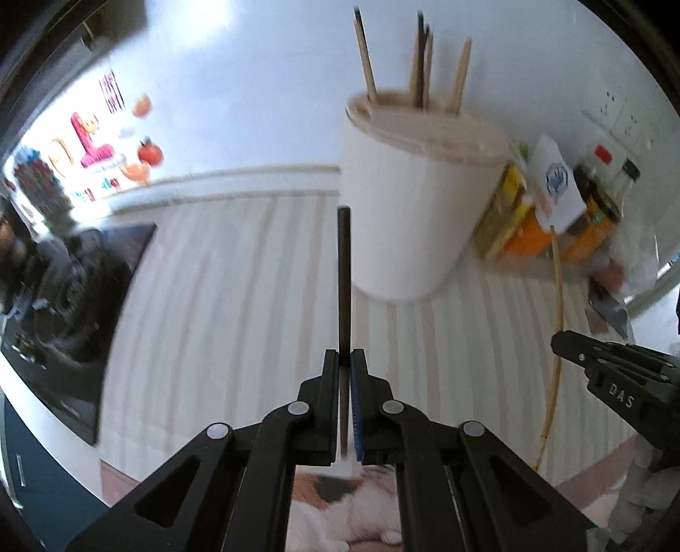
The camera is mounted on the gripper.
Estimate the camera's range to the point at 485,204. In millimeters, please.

195 millimeters

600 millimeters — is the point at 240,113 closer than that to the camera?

Yes

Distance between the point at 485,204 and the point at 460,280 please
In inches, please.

5.7 inches

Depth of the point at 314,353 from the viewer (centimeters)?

27.4 centimeters

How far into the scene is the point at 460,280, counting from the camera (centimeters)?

32.0 centimeters

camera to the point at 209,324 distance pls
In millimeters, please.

290 millimeters

